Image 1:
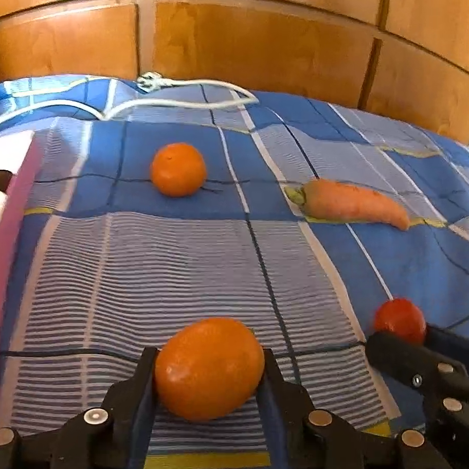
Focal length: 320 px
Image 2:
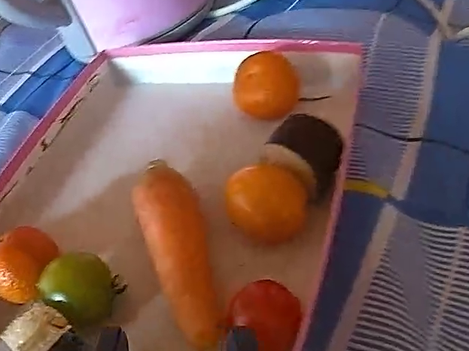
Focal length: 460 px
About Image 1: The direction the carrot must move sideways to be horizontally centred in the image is left.
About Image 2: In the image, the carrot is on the left.
